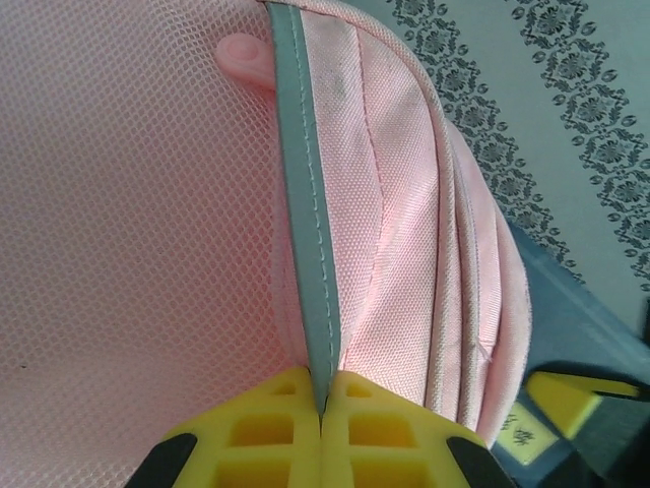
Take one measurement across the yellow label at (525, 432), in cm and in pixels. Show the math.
Real size: about 3.1 cm
Edge pixels: (508, 452), (537, 420)
Size in pixels = sqrt((537 - 508)^2 + (452 - 420)^2) = 43 px
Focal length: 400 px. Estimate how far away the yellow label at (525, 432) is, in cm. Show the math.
Depth = focal length * real size / size in pixels = 400 * 3.1 / 43 = 28.8 cm
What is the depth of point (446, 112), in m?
0.599
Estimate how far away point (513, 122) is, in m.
0.552
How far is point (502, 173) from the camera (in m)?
0.597
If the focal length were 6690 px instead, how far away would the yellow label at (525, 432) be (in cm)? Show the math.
Depth = focal length * real size / size in pixels = 6690 * 3.1 / 43 = 482.3 cm
